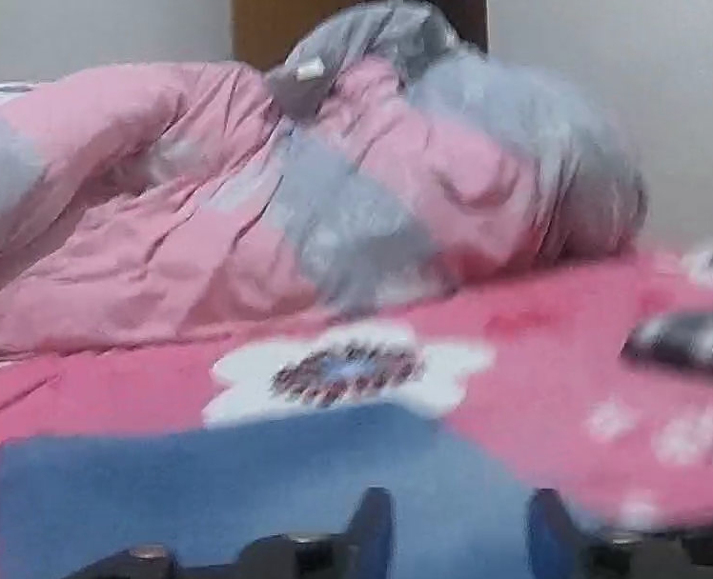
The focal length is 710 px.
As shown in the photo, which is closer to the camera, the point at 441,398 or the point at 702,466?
the point at 702,466

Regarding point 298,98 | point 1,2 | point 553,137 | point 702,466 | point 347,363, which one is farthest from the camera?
point 1,2

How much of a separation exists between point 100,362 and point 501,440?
1.358ft

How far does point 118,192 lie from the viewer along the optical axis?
2.962 ft

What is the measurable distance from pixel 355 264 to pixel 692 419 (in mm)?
421

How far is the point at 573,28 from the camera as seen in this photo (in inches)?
79.46

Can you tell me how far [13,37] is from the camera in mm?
2291

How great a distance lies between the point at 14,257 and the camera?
74.7 centimetres

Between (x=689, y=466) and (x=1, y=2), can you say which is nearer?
(x=689, y=466)

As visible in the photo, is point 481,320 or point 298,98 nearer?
point 481,320

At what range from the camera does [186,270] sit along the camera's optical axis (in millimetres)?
727

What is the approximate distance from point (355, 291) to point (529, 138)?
1.078ft

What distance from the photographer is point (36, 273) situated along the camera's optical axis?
74.2cm

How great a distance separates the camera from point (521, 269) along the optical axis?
2.898ft

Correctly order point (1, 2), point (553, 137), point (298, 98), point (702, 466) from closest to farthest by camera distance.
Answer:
point (702, 466) < point (553, 137) < point (298, 98) < point (1, 2)

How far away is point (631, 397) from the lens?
45.6 centimetres

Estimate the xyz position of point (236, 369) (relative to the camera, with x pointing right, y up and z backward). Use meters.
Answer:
(-0.106, -0.068, -0.619)

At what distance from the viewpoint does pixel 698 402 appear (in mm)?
430

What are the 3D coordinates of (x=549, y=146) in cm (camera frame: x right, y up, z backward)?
(24.3, 18.6, -88.0)

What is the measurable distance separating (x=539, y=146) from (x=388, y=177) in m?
0.215

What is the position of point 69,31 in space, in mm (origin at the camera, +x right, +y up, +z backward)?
(-1090, 960, -2393)

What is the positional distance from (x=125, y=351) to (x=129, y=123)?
13.73 inches

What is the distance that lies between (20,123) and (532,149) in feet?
2.084
